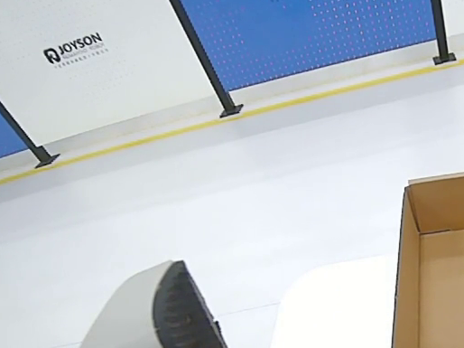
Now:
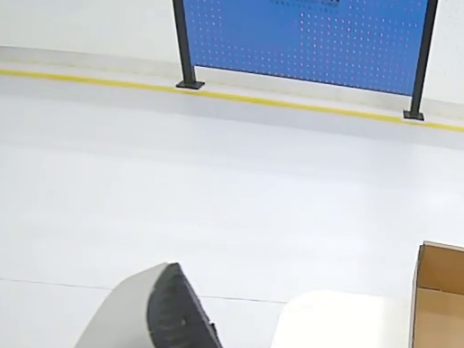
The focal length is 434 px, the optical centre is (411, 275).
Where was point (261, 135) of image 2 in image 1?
[303, 133]
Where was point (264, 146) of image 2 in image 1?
[308, 143]
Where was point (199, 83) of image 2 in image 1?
[238, 106]
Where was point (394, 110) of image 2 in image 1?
[424, 60]
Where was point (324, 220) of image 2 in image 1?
[379, 194]
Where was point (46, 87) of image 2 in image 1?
[116, 158]
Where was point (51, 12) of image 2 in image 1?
[97, 90]
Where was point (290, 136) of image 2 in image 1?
[329, 124]
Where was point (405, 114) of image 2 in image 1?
[436, 60]
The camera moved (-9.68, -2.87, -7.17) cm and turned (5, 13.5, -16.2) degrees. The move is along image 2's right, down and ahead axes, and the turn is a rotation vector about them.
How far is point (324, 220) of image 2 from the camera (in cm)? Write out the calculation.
Match in image 1: (379, 194)
Lens distortion: small
With the camera's turn undone = (379, 194) rotated by (-5, -13.5, 16.2) degrees = (295, 209)
Disparity in x = 295 - 324 = -29 px
Pixels from centre = 295 - 411 = -116 px
Depth = (focal length * move right - pixels from centre * move ahead) / disparity = (434 * (-9.68) - (-116) * (-7.17)) / (-29) = (-4201.12 - 831.72) / (-29) = -5032.84 / (-29) = 173.5 cm
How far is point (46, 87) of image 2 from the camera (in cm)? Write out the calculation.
Match in image 1: (116, 158)
Lens distortion: too large to triangulate
Depth: about 217.0 cm
